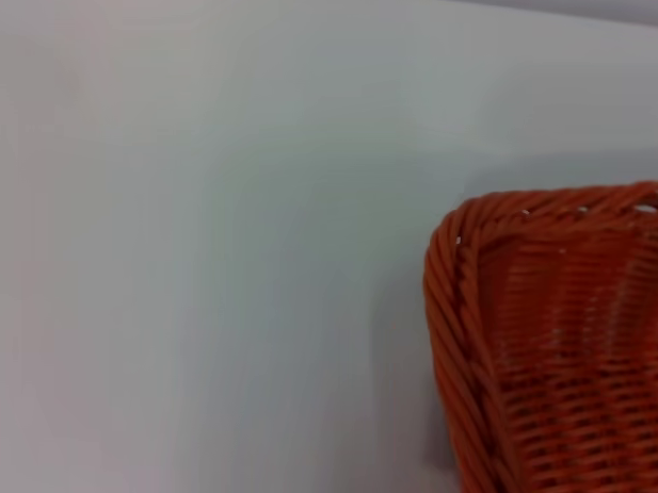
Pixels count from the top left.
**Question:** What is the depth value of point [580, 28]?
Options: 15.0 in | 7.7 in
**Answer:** 15.0 in

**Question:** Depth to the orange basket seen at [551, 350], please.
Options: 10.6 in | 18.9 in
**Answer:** 10.6 in

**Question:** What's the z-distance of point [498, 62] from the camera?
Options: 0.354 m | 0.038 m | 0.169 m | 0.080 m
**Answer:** 0.354 m

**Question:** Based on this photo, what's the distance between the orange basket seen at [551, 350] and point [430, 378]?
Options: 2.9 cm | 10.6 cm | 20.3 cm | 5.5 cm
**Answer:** 5.5 cm

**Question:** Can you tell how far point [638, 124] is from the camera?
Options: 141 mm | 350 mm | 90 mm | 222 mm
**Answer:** 350 mm

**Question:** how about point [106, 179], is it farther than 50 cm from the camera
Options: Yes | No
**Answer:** No

